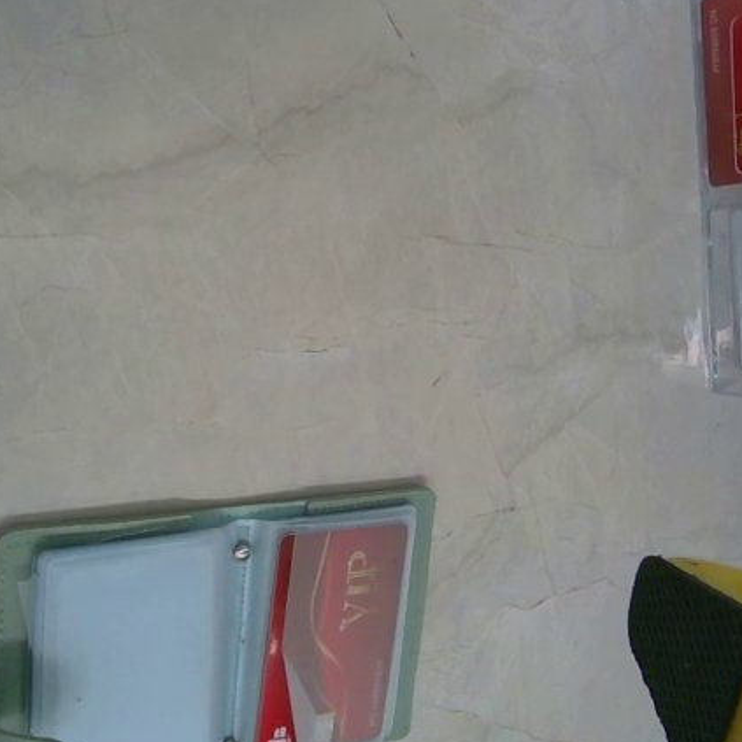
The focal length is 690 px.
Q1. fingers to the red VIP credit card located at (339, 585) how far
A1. About 162 millimeters

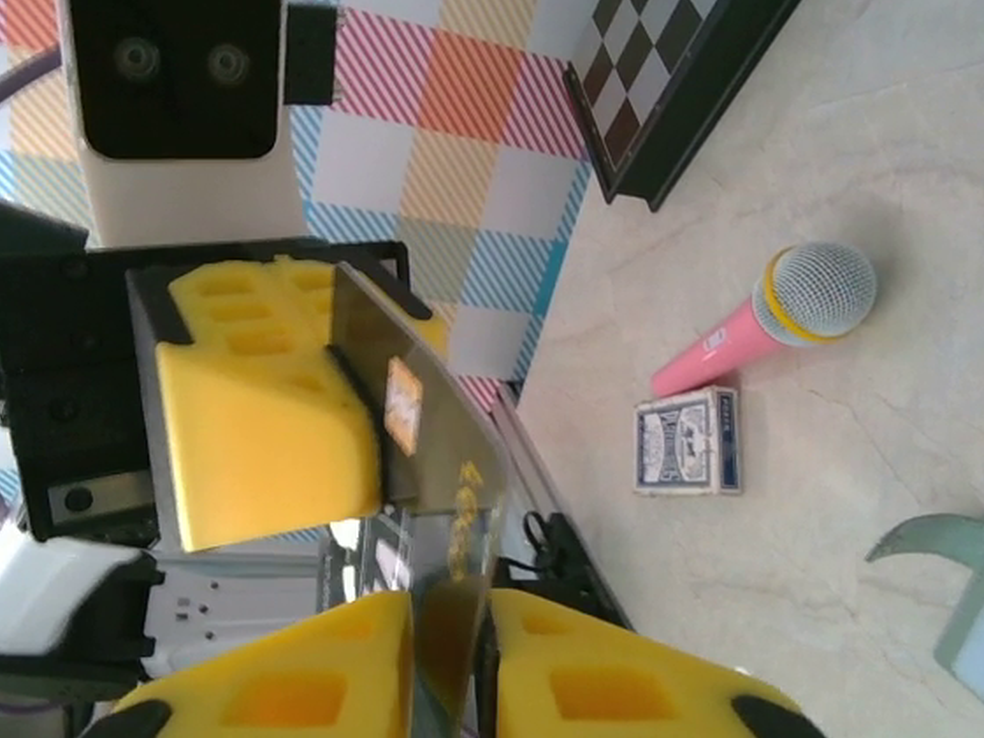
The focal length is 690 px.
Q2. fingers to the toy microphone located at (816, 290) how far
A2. About 303 millimeters

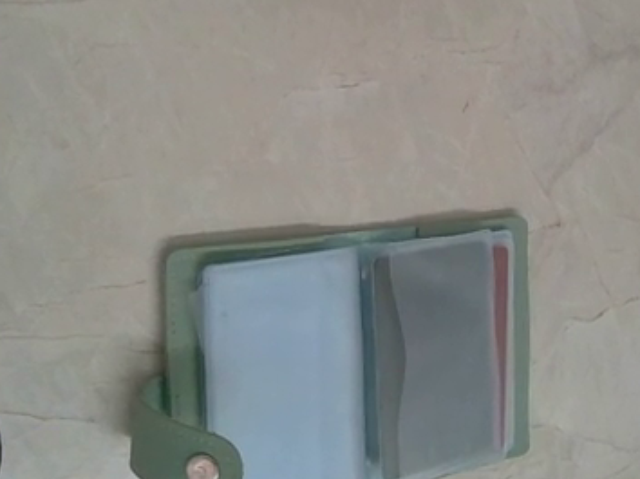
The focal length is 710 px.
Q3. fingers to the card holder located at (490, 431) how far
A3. About 219 millimeters

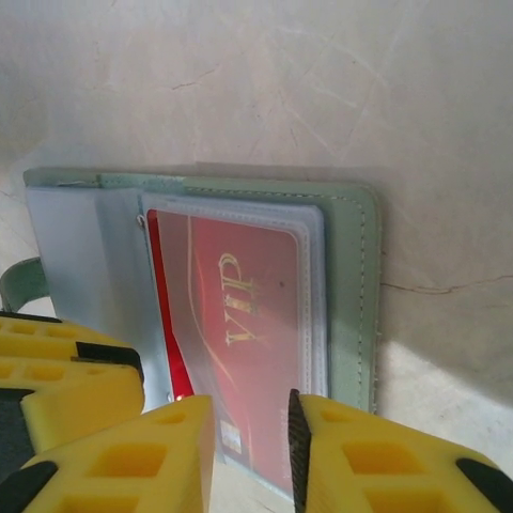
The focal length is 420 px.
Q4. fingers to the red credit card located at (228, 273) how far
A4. About 39 millimeters

